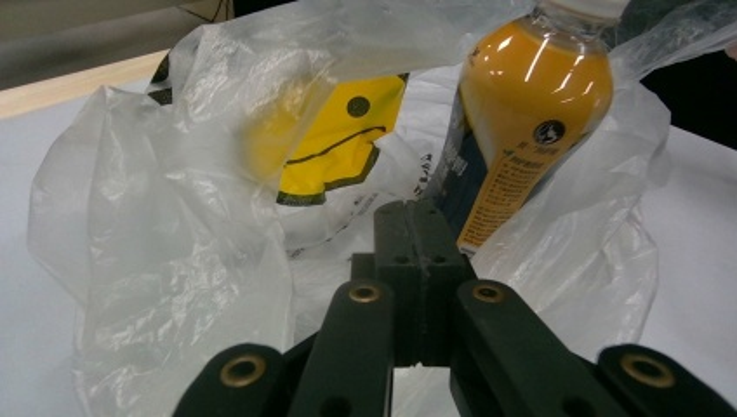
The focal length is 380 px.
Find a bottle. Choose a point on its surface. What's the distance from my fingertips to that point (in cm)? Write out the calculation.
Where the fingertips would meet: pixel (400, 233), depth ≈ 11.4 cm
Bottle: pixel (532, 98), depth ≈ 13.5 cm
Forward = object depth − fingertip depth = 13.5 − 11.4 = 2.1 cm
Right of the fingertips ≈ 4.9 cm
Down from the fingertips ≈ -4.7 cm
Distance = √(forward² + right² + down²) = √(2.1² + 4.9² + (-4.7)²) = 7.1 cm
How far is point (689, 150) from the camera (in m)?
0.394
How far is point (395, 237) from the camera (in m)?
0.091
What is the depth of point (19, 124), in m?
0.257
